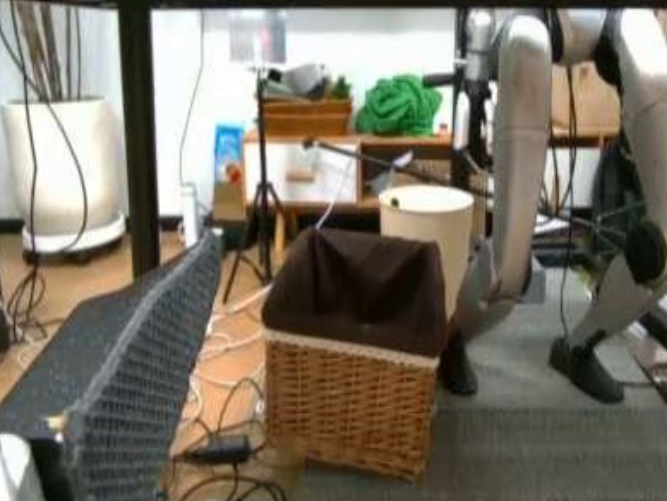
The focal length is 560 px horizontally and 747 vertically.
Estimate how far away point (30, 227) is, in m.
2.194
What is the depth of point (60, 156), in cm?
215.9
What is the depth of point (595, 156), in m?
2.490
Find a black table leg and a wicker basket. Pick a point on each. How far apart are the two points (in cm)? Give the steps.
Black table leg: at (134, 11), depth ≈ 84.4 cm
Wicker basket: at (347, 404), depth ≈ 97.5 cm
Gap in the image plane ≈ 57.2 cm
Depth gap = 97.5 - 84.4 = 13.1 cm
Total distance = √(gap in the image plane² + depth gap²) = √(57.2² + 13.1²) = 58.7 cm
